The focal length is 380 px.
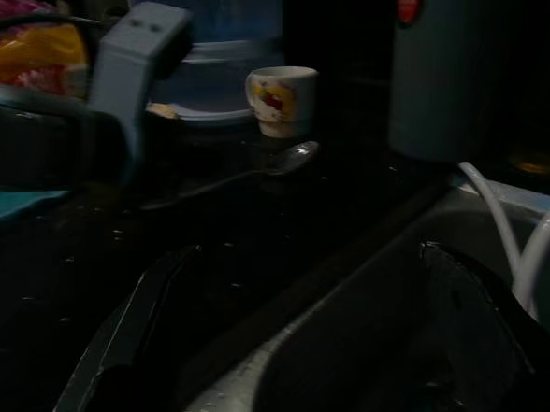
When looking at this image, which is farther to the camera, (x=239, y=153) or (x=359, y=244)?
(x=239, y=153)

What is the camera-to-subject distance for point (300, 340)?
26.2 centimetres

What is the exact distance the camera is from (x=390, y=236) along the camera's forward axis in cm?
34.1

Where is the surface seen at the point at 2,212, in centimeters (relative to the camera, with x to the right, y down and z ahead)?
(-24.0, 0.6, 33.8)

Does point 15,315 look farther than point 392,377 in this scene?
No

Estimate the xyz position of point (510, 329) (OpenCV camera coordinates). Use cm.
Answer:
(4.5, 2.4, 7.2)

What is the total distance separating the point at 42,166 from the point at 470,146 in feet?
1.306

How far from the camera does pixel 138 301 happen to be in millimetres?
79

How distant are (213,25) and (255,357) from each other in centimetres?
51.5

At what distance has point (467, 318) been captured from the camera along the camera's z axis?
8.3 cm

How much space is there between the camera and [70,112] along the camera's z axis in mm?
234

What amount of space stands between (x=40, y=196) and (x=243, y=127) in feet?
0.947

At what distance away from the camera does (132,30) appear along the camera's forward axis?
0.278 metres

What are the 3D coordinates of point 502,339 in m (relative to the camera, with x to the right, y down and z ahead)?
(0.044, 0.026, 0.073)

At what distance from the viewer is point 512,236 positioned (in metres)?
0.343

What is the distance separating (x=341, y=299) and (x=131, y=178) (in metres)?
0.185

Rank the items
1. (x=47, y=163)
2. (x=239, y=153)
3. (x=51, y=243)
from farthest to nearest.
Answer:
1. (x=239, y=153)
2. (x=51, y=243)
3. (x=47, y=163)

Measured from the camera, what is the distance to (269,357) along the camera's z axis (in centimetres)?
23.1

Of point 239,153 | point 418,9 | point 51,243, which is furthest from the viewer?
point 239,153

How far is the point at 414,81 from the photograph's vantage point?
1.318 feet

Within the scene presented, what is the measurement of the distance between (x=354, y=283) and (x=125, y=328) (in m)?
0.256

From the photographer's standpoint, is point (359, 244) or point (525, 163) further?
point (525, 163)

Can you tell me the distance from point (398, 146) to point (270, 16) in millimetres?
267
